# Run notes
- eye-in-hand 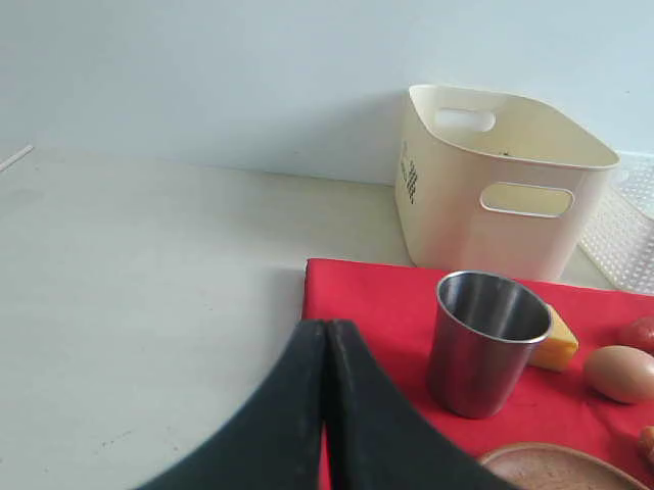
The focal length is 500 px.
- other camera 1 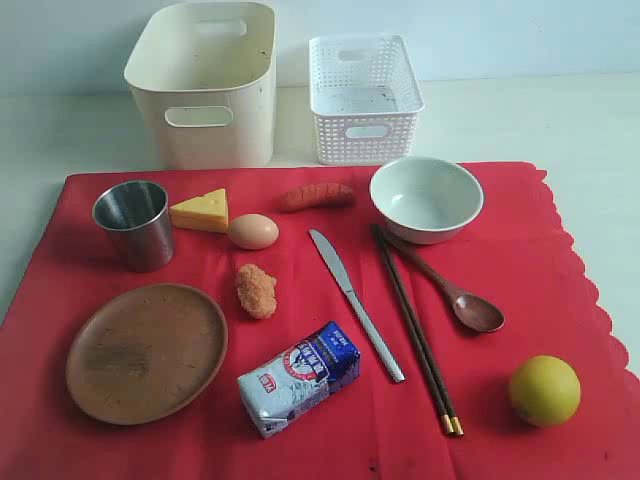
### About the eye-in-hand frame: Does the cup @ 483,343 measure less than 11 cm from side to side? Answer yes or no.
yes

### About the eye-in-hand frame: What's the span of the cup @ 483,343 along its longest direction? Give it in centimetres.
The true length of the cup @ 483,343, not its pixel size, is 9.7 cm.

